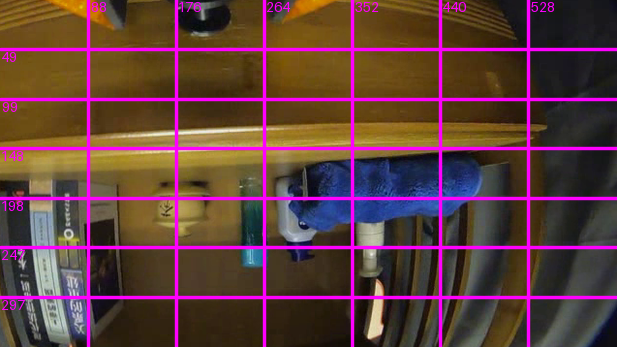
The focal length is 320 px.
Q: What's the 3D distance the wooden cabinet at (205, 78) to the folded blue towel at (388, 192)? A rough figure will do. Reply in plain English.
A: About 19 cm apart.
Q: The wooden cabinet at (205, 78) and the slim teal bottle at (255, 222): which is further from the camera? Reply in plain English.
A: the slim teal bottle
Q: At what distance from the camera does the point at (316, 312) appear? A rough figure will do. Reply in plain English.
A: Its depth is about 55 cm.
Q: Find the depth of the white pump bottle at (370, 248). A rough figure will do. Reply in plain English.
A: Its depth is about 49 cm.
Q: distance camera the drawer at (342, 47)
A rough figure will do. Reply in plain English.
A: It's 17 cm away.
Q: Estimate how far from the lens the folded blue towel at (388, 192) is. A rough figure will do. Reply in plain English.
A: Estimated at 27 cm.
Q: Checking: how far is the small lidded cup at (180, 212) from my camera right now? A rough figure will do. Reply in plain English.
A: Close to 41 cm.
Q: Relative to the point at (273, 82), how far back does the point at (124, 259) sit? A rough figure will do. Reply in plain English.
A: It's 29 cm deeper.
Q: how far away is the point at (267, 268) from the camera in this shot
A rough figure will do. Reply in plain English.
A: Close to 53 cm.
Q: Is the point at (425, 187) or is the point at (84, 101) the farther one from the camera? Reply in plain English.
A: It's the point at (425, 187).
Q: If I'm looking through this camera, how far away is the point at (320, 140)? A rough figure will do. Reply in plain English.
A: The depth is 17 cm.
